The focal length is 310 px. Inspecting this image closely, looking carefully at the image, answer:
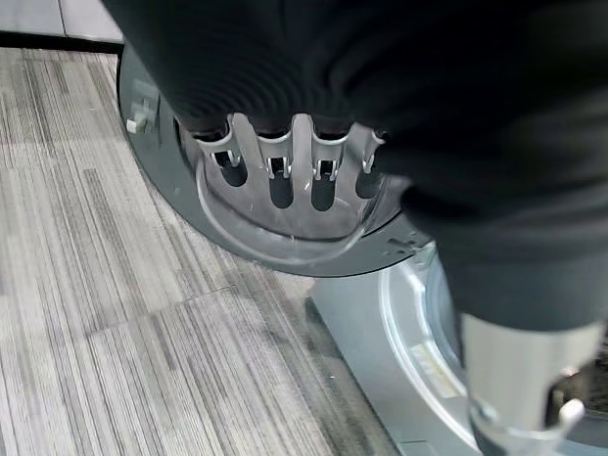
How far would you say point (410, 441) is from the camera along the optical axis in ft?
1.872

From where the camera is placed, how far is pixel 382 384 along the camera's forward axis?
58.5cm

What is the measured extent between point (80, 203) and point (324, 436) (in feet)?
2.329

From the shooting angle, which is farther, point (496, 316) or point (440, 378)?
point (440, 378)

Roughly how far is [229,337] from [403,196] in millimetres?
621

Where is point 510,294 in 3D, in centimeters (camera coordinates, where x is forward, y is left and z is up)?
(6.5, -4.4, -1.4)

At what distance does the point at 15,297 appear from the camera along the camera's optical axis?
537 mm

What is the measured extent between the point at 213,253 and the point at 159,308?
170mm

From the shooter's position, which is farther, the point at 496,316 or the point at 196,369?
the point at 196,369

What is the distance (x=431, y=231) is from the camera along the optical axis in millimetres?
70

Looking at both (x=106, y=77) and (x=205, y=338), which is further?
(x=106, y=77)

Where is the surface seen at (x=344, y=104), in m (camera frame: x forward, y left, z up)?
(0.072, -0.009, 0.028)

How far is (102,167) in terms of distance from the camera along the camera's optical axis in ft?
2.488

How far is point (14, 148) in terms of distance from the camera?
2.317 feet

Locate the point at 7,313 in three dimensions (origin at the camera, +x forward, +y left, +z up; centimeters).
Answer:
(51.9, 50.6, -14.7)

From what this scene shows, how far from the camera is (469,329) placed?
77 mm

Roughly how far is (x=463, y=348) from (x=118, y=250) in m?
0.717

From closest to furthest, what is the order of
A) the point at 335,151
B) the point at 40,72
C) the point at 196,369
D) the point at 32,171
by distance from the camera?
1. the point at 335,151
2. the point at 196,369
3. the point at 32,171
4. the point at 40,72

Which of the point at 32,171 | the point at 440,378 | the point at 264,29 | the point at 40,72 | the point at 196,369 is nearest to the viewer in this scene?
the point at 264,29

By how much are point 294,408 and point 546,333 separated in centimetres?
62.0

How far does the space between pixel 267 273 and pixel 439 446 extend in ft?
1.569

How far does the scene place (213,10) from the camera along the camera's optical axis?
5.9 cm

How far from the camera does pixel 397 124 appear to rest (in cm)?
6.2
